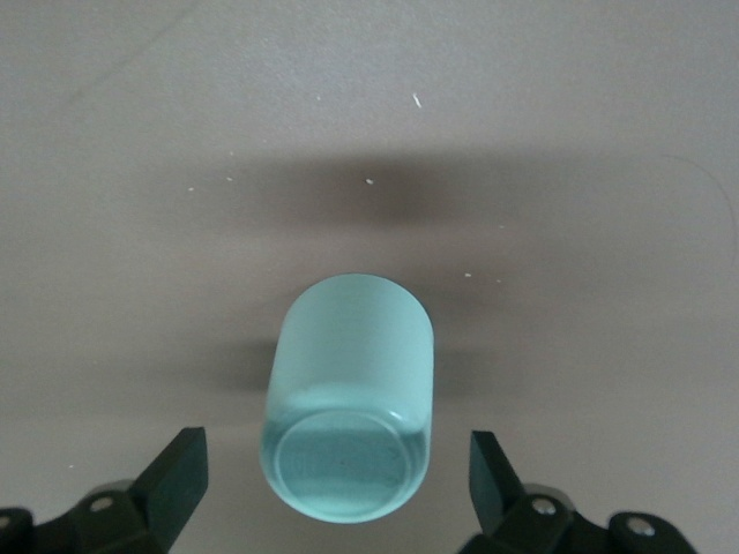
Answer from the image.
Depth to the spot at pixel (341, 253), please. Give it in centimeters. Tell me briefly.
Answer: Roughly 20.7 centimeters from the viewpoint.
Would the spot at pixel (564, 486) be more than 33 centimeters from the camera in this shot? Return a boolean.
Answer: false
please estimate depth for the spot at pixel (143, 379)
Give it in centimeters. Tell me briefly.
Answer: Close to 23.1 centimeters.
distance from the spot at pixel (507, 51) to the spot at pixel (564, 486) in centimeters? Tell me briefly.
Answer: Around 22.7 centimeters, point to point.
